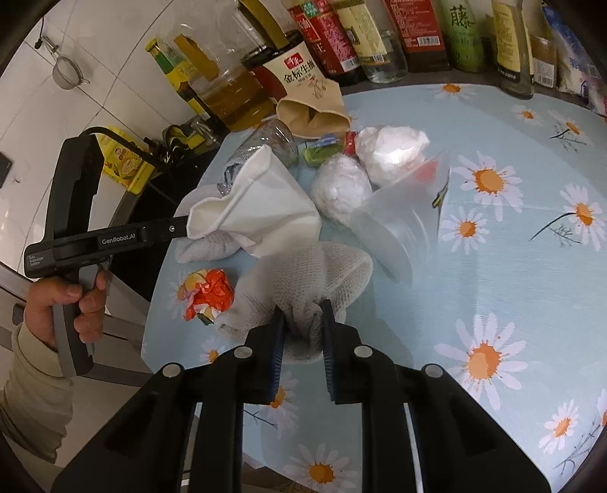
Q: distance between the surface at 273,272 and the surface at 329,96? I need it in millimetres. A rough figure will do. Digits only. 219
Order the surface at 481,152 and the surface at 329,96 by distance to the camera: which is closest? surface at 481,152
Report the depth value at the surface at 447,115. I need it in millimetres. A rough figure will do. Digits only. 176
The surface at 353,114 or the surface at 494,218: which one is nearer the camera? surface at 494,218
i need the depth for the surface at 273,272
I need it in millimetres. A rough figure will do. Digits only. 119
Measure the surface at 481,152 to the surface at 447,115, straight line. I need it in millimetres. A rough figure will do. Digits only. 63
What is the depth value of the surface at 196,115? I need it in millimetres. A rough figure will do. Digits only. 488
